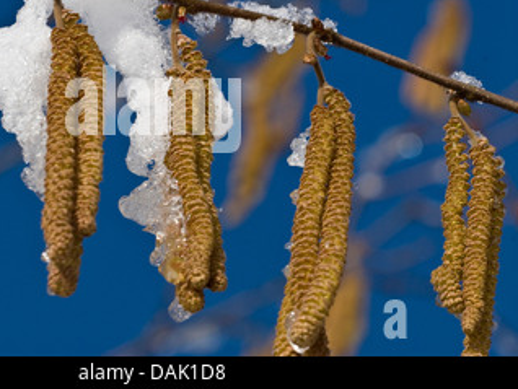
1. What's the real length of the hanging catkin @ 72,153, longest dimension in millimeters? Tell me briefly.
close to 47 millimeters
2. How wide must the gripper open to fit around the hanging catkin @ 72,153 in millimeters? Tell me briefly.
Around 9 millimeters across.
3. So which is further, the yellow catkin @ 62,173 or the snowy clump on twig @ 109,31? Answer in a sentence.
The snowy clump on twig is more distant.
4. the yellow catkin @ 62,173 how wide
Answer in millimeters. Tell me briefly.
Approximately 5 millimeters.
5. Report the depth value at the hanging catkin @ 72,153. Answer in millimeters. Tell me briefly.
282 millimeters.
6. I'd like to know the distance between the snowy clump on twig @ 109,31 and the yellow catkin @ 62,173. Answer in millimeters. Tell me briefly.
~74 millimeters
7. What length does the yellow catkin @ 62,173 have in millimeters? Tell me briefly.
45 millimeters, roughly.
